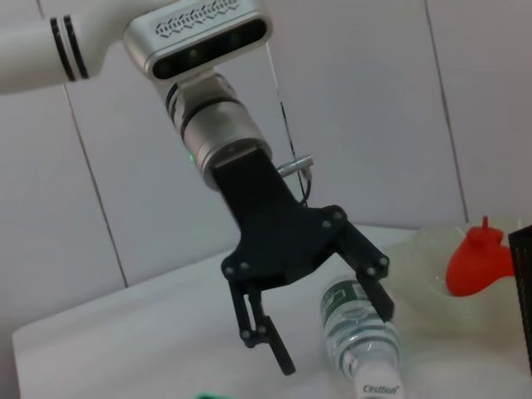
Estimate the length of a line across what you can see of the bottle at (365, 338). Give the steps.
True size ≈ 6.1 cm
Opposite edges: (325, 345), (397, 334)
Apparent size = sqrt((397 - 325)^2 + (345 - 334)^2) = 73 px
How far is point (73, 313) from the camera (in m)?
0.81
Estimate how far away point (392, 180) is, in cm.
85.0
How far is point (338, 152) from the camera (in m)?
0.94
